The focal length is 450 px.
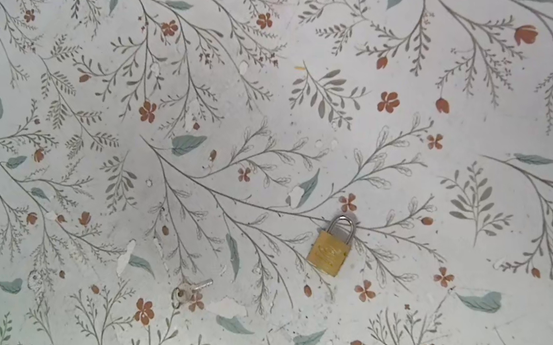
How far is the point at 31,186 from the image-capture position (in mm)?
412

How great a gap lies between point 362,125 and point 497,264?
0.134 meters

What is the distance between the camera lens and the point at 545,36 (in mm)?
335

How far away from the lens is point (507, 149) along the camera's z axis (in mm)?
320

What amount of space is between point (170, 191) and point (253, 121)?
0.291 feet

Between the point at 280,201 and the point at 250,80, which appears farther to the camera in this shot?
the point at 250,80

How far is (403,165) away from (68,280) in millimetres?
295

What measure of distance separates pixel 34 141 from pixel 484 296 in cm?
40.8

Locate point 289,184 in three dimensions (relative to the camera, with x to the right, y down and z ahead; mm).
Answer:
(10, 11, 352)

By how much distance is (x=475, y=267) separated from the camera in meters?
0.303

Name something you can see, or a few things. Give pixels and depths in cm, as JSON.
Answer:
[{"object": "small silver key", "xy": [190, 293], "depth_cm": 34.7}, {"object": "small brass padlock", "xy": [332, 247], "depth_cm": 32.1}]

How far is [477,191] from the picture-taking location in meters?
0.317

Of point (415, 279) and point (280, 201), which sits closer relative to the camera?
point (415, 279)

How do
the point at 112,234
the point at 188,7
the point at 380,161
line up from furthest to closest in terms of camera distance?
1. the point at 188,7
2. the point at 112,234
3. the point at 380,161

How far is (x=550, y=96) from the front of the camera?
0.322 meters

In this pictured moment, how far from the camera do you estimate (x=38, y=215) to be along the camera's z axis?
40.2 centimetres

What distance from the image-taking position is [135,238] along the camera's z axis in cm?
37.2

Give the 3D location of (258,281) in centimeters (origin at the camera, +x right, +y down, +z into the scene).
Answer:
(-1.4, 8.0, 33.7)
